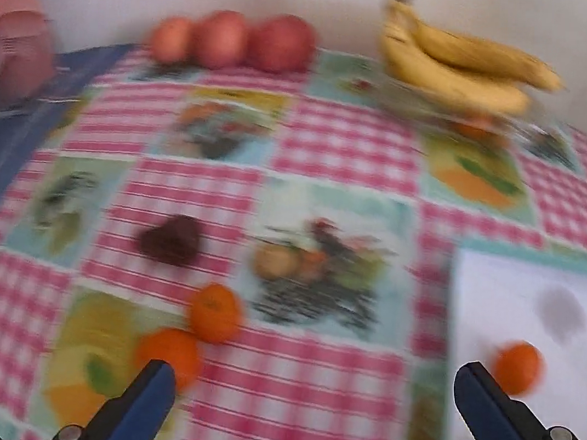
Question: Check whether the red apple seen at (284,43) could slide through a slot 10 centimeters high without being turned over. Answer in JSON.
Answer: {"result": true}

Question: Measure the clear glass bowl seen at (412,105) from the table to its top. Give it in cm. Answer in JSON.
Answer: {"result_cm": 5.6}

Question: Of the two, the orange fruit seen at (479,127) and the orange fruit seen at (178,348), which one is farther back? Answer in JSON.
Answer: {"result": "orange fruit seen at (479,127)"}

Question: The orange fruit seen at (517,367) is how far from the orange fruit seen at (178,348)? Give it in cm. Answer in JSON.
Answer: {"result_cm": 19.9}

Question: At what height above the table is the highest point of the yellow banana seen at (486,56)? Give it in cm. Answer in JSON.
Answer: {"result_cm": 9.3}

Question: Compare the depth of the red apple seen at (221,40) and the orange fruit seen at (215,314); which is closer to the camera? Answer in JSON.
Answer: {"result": "orange fruit"}

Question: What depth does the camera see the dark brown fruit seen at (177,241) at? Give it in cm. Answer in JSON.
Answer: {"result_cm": 20.4}

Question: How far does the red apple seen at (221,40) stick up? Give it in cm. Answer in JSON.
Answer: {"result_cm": 6.2}

